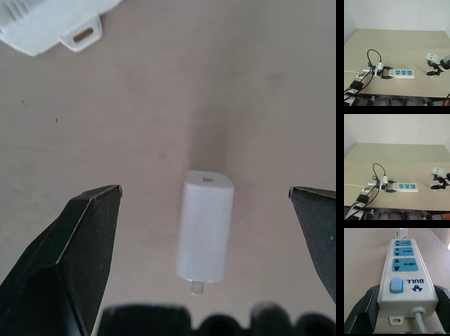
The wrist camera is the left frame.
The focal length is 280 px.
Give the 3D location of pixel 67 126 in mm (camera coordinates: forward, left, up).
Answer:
(154, 54, 22)

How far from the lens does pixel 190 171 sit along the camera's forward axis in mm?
153

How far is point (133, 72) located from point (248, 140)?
73 mm

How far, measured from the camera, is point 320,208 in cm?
8.1

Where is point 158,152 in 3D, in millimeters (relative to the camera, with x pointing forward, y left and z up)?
(156, 5, 9)

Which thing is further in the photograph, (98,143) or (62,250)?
(98,143)

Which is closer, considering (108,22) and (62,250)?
(62,250)

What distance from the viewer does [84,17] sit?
0.451ft

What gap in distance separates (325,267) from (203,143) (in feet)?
0.299

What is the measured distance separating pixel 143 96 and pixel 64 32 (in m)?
0.050

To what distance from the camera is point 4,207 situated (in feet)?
0.535

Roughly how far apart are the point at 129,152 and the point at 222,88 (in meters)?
0.062

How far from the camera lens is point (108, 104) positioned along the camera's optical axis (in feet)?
0.498

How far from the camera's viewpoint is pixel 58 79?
0.149m

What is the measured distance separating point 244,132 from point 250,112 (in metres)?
0.012

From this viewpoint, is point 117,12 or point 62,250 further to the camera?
point 117,12

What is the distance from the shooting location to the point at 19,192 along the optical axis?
0.527ft

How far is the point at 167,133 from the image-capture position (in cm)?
15.4

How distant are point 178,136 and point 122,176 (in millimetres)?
39

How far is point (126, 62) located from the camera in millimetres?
148

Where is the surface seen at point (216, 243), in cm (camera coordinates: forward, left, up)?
(12.5, -2.2, -3.4)
